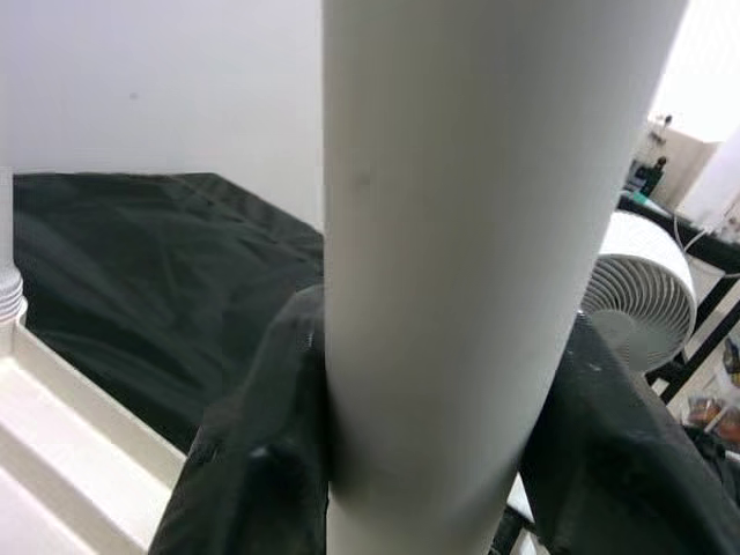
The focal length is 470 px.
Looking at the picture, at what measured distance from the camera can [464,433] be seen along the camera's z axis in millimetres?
60

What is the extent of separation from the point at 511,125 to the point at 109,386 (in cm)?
37.5

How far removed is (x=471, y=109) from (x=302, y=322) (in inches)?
1.55

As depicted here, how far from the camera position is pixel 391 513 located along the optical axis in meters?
0.070

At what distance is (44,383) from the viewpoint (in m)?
0.316

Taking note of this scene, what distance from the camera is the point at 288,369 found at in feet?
0.205

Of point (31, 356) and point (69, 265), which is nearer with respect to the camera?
point (31, 356)

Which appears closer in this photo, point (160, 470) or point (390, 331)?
point (390, 331)

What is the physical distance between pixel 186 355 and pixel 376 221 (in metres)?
0.380

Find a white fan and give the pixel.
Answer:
(643, 279)

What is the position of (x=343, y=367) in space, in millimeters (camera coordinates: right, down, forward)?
(-4, 12, 62)

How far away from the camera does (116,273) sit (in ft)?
1.490

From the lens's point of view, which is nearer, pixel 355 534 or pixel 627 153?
pixel 627 153

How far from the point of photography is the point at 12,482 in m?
0.268

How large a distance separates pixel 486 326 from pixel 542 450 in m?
0.024

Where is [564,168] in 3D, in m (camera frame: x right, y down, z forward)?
(0.021, -0.012, 0.053)

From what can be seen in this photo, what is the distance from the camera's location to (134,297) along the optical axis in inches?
17.01

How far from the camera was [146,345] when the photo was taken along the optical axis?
0.387 metres
